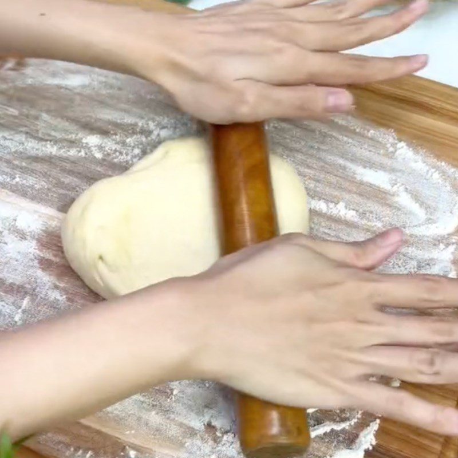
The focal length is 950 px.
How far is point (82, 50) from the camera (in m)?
0.57
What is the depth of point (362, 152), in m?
0.61
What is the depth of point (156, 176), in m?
0.58
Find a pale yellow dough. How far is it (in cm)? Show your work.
Position in the image: (160, 220)
Endpoints: (65, 251), (297, 175)
Apparent size = √((297 - 65)² + (251 - 175)²) = 244 px
Actual size ≈ 14.5 cm
Depth = focal length × actual size / apparent size = 950 × 14.5 / 244 = 56.5 cm
